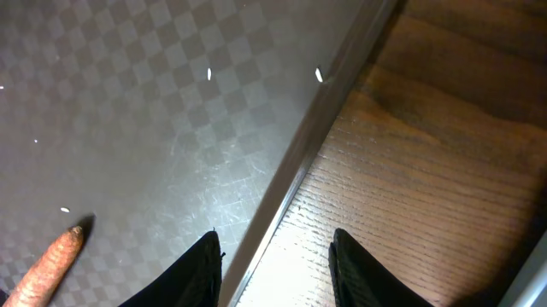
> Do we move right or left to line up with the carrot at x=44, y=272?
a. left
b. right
a
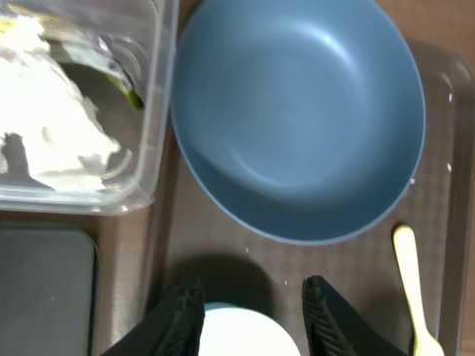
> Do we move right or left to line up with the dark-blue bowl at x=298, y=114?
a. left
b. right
b
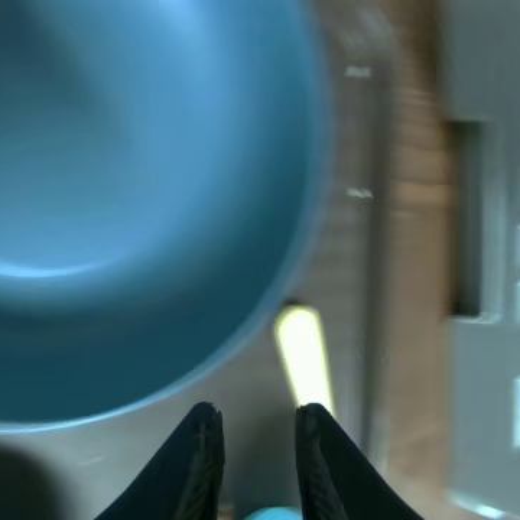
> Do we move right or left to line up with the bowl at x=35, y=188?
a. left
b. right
a
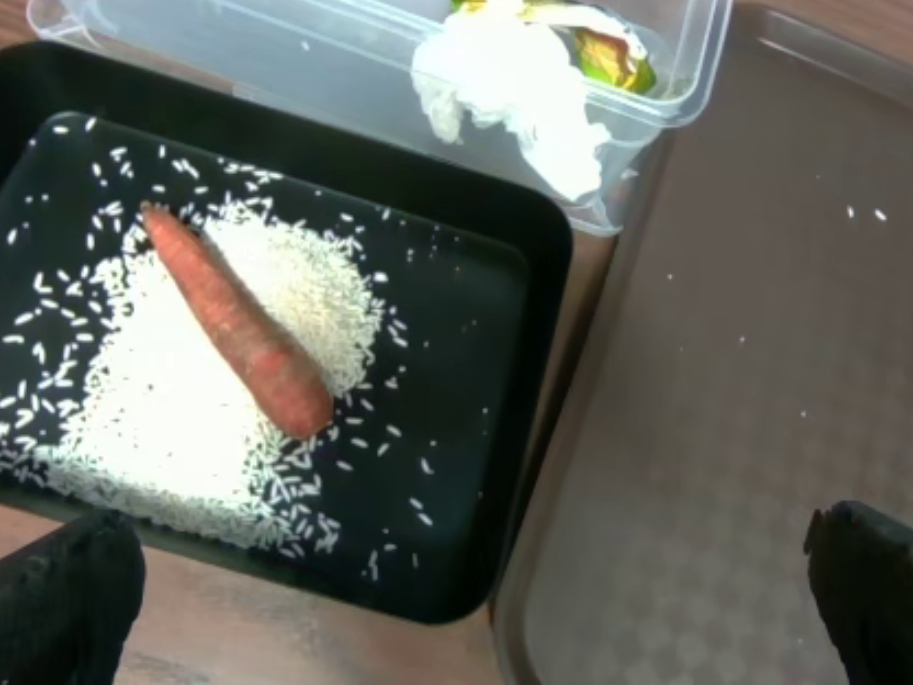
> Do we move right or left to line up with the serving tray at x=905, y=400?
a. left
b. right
b
